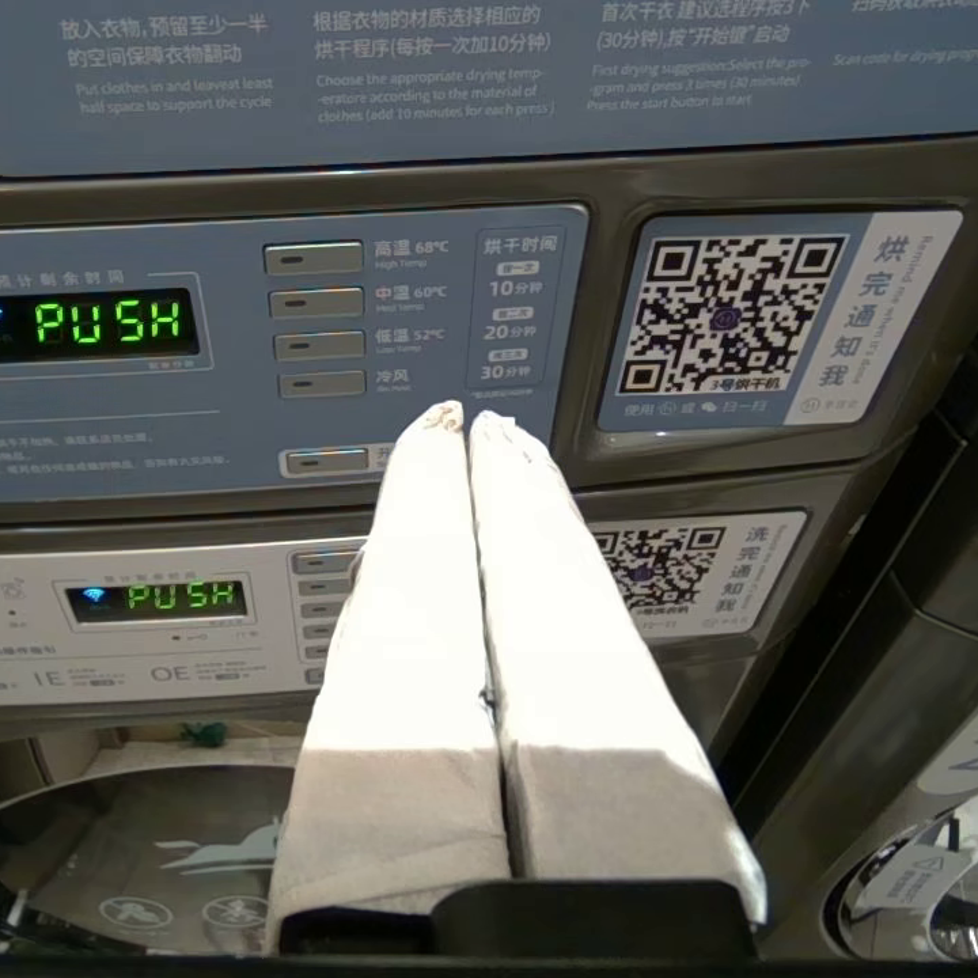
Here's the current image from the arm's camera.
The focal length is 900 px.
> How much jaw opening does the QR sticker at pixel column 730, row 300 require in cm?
To fit around the QR sticker at pixel column 730, row 300, the fingers should spread 6.2 centimeters.
